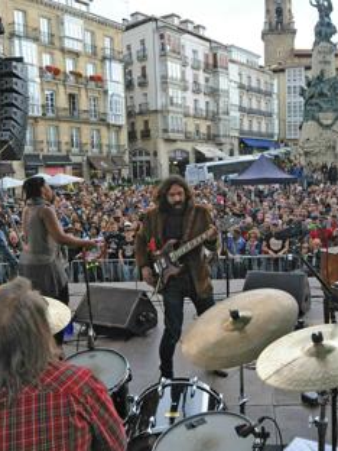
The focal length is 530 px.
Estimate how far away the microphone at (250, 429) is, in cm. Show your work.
Edge pixels: (234, 430), (263, 429)
Actual size across the line of sight ≈ 14.7 cm
Size in the image = √((263 - 234)² + (430 - 429)²) = 29 px
Distance from the camera = focal length · actual size / size in the image = 530 · 14.7 / 29 = 268.7 cm
